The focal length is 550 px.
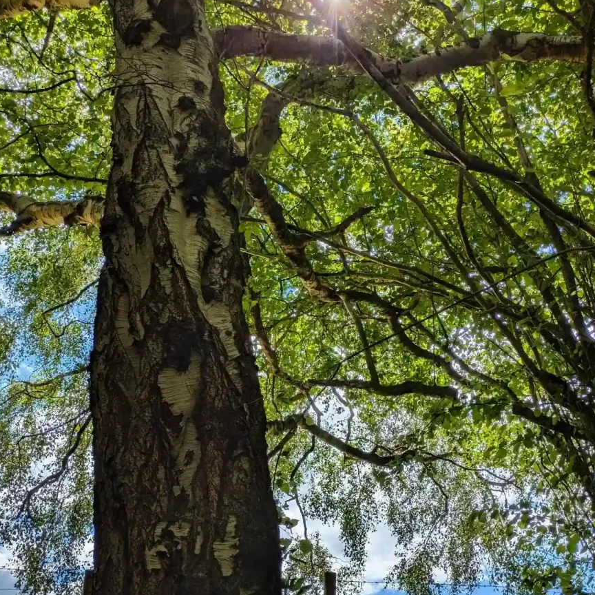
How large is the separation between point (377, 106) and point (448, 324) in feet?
10.1

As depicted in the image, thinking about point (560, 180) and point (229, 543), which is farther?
point (560, 180)

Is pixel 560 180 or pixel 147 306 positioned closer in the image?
pixel 147 306

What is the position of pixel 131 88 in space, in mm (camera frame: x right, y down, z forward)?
(-561, -707, 1828)

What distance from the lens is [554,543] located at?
3.05m

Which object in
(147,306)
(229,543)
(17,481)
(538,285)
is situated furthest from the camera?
(17,481)

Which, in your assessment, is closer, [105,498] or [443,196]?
[105,498]

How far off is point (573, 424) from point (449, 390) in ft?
3.90

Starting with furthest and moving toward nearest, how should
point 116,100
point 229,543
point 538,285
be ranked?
point 538,285 > point 116,100 > point 229,543

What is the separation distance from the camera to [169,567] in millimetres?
1172

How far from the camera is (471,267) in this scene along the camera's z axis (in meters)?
3.74

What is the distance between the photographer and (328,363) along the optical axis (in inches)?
212

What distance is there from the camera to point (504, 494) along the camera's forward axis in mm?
3219

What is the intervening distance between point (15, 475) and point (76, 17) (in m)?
5.29

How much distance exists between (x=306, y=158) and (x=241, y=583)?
12.9 ft

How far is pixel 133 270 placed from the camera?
1528 mm

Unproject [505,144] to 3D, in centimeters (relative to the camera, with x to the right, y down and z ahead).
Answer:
(194, -143, 518)

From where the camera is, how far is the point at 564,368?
3.18 m

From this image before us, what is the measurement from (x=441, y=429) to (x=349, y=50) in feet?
11.5

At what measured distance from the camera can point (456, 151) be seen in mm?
1488

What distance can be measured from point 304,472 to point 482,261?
4830 millimetres

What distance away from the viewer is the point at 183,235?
5.17 feet

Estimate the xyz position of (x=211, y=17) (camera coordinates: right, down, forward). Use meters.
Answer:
(-0.76, -2.47, 4.79)
